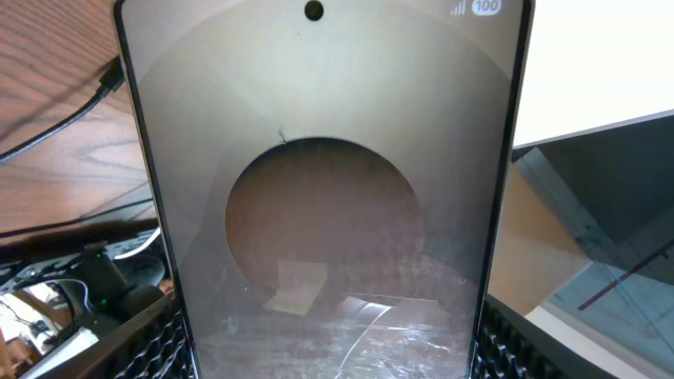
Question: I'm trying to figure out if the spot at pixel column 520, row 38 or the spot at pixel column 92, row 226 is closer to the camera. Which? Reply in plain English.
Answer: From the camera's viewpoint, the closer of the spot at pixel column 520, row 38 and the spot at pixel column 92, row 226 is the spot at pixel column 520, row 38.

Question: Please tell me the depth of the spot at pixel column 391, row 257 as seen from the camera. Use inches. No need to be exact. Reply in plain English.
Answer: The photo places the spot at pixel column 391, row 257 at a depth of 3 inches.

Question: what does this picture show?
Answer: it's a close-up of a phone-like device with its screen facing the camera, with cables and a wood-grain surface off to the left.

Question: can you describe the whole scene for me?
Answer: a phone-like device with a glossy greyish screen fills the middle of the view, showing a big dark circle and some reflections. to the left there's a wood-grain surface with black cables and some clutter below it. on the right there's a bright white area and some dark and light angular surfaces.

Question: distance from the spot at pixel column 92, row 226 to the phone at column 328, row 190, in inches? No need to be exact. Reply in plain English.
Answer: The distance of the spot at pixel column 92, row 226 from the phone at column 328, row 190 is about 21 inches.

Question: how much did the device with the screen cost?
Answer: can't tell from a photo

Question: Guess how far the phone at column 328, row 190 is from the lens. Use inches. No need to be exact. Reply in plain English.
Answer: The range from the camera to the phone at column 328, row 190 is 3 inches.

